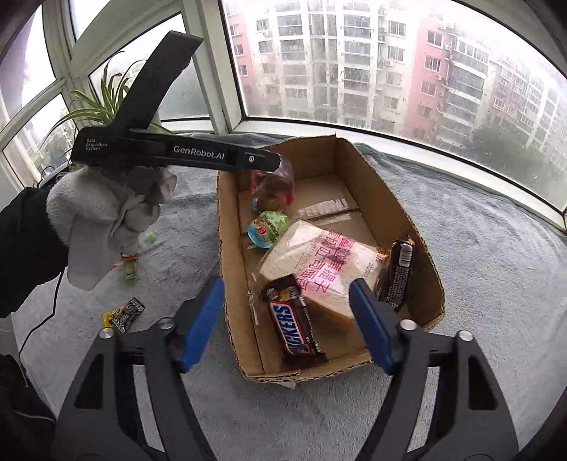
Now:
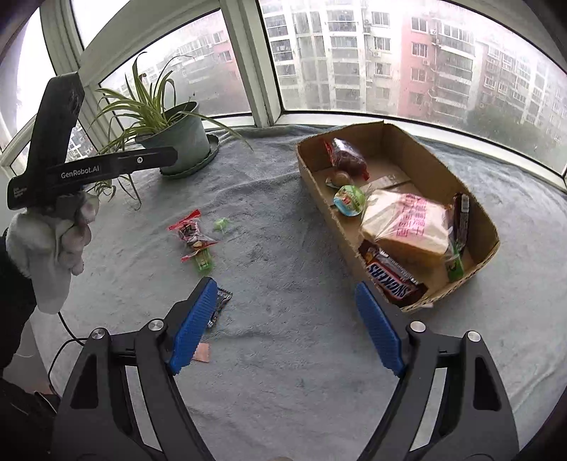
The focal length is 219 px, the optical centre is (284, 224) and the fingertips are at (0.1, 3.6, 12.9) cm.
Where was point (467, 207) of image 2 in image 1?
[407, 260]
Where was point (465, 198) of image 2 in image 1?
[407, 248]
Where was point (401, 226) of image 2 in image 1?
[304, 275]
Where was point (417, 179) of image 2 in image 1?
[365, 208]
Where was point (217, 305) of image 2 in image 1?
[130, 315]
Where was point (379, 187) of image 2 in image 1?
[308, 216]
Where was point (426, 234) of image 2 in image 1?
[333, 290]
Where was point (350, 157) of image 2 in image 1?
[272, 178]
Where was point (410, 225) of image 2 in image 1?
[314, 277]
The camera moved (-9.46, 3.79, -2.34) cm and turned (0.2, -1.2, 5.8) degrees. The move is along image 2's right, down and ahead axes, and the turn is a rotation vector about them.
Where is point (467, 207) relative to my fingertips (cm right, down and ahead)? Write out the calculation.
Same point in image 1: (407, 260)
Lens distortion: too large to triangulate
Estimated depth ≈ 17.8 cm
Right of the camera ≈ 20.1 cm
Down from the camera ≈ -1.8 cm
From the fingertips = (right, down, depth) - fingertips = (20.1, -1.8, 17.8) - (0.1, 3.6, 12.9) = (20.0, -5.4, 4.9) cm
Between the fingers? no
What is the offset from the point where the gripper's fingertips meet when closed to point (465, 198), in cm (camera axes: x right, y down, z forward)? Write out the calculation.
Same point in image 1: (407, 248)
Lens distortion: too large to triangulate
Estimated depth ≈ 17.8 cm
Right of the camera ≈ 19.9 cm
Down from the camera ≈ -2.9 cm
From the fingertips = (right, down, depth) - fingertips = (19.9, -2.9, 17.8) - (0.1, 3.6, 12.9) = (19.8, -6.5, 4.9) cm
Between the fingers? no
